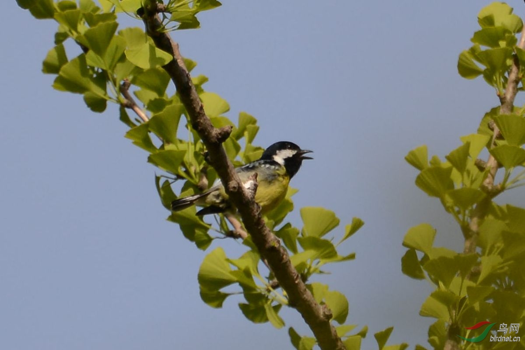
How far apart, point to point, are the thin twig at <131, 100> and point <302, 259>? [centimetres] Digits only.
15.7
What's the camera's distance to the thin twig at <131, 100>? [centimetres] Digits only.
67.9
Length of the straight line joining point <65, 74> and point <491, 35>? [centimetres] Digits only.
26.7
depth of point <491, 35>
[centimetres] Digits only.
66.6
